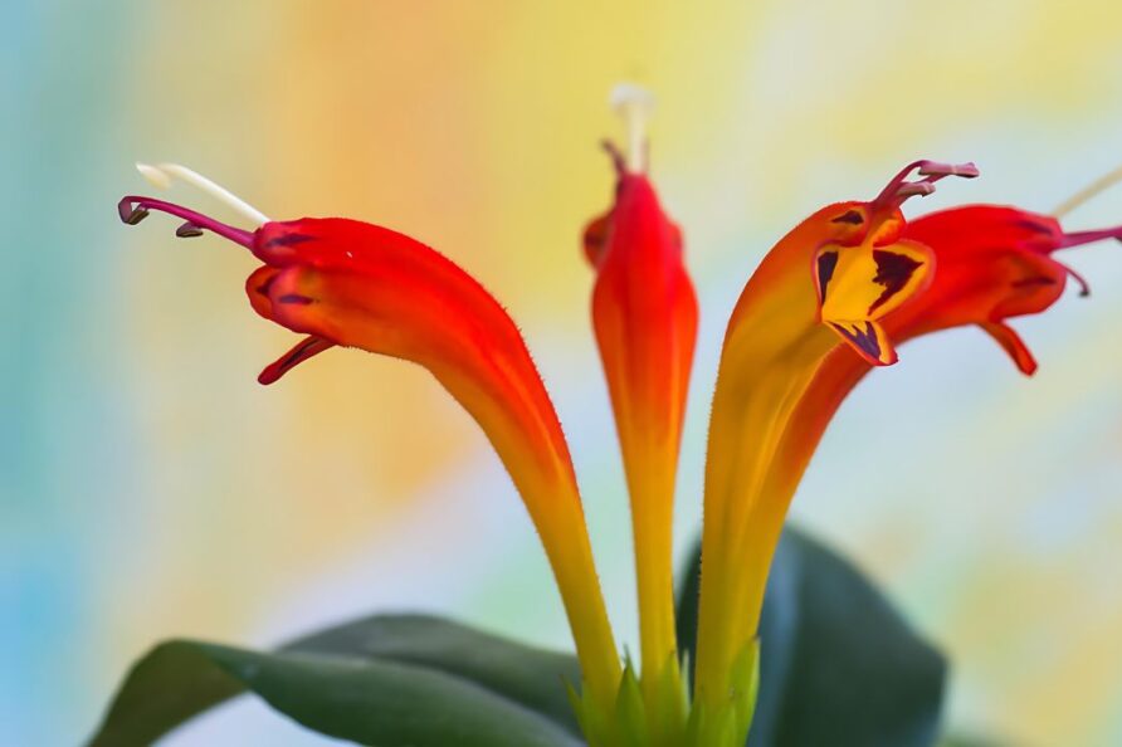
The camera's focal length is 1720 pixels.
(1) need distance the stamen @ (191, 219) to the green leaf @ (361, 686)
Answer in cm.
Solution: About 6.6 cm apart.
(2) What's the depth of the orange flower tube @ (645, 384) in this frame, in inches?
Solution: Close to 8.2 in.
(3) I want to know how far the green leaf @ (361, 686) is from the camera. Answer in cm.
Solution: Maybe 22.2 cm.
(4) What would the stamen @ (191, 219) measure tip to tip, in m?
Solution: My estimate is 0.016 m.
